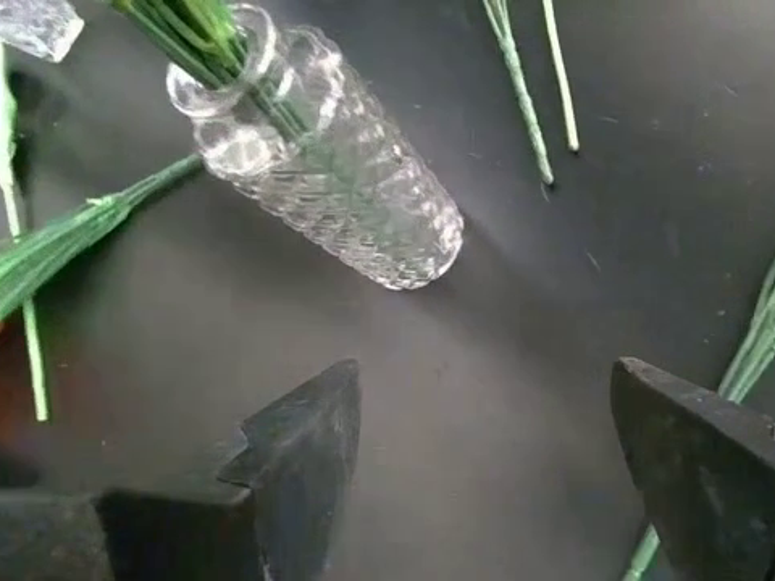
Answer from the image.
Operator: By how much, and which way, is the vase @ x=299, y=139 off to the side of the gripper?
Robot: left by 5 centimeters
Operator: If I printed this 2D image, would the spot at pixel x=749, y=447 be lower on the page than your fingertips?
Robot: yes
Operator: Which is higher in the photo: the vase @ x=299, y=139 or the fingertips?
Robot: the vase @ x=299, y=139
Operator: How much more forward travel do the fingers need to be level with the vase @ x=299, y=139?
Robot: 5 centimeters
